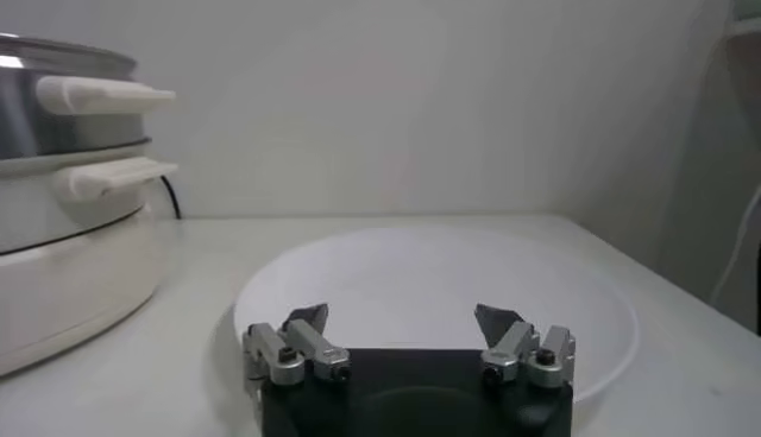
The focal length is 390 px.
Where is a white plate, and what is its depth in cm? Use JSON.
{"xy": [402, 279], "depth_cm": 41.3}
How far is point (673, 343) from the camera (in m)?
0.302
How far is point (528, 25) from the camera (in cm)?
56.6
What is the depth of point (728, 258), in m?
0.688
